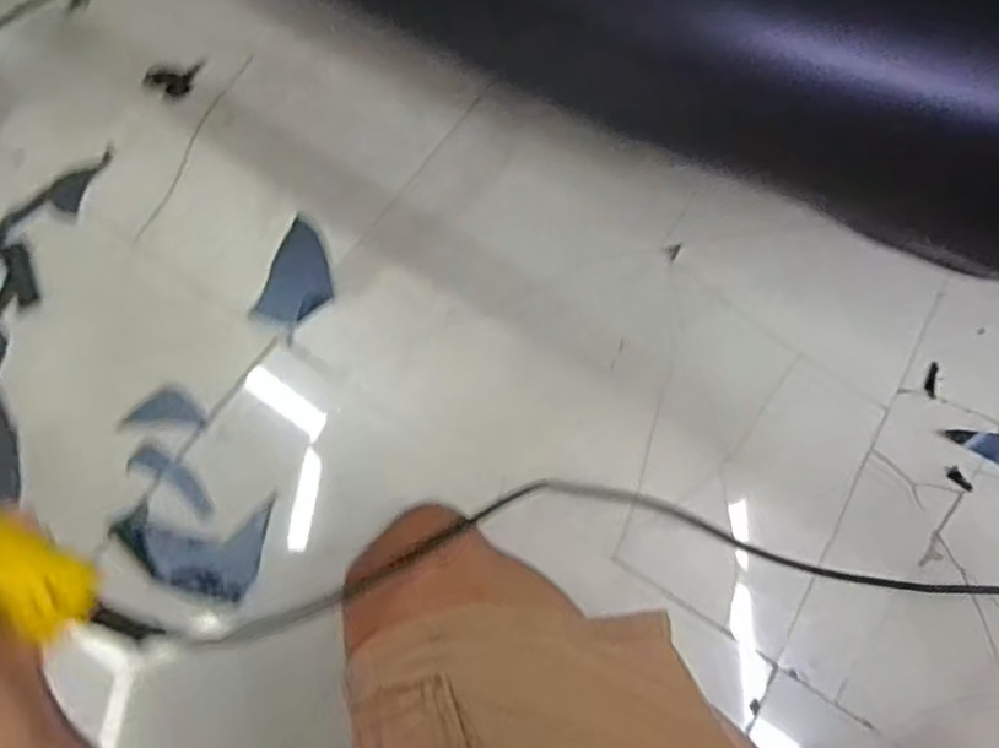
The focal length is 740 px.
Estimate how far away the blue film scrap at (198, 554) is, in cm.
72.6
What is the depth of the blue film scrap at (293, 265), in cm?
86.3
